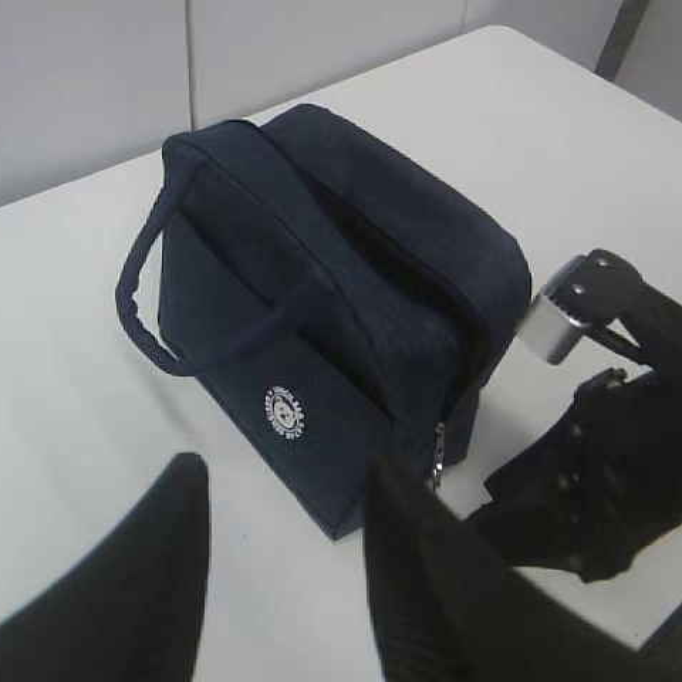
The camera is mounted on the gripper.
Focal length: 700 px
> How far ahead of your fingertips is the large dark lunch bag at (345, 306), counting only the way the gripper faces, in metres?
0.213 metres
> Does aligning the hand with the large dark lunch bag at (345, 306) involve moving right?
yes
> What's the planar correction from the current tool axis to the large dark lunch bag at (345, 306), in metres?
right: 0.030 metres and down: 0.038 metres
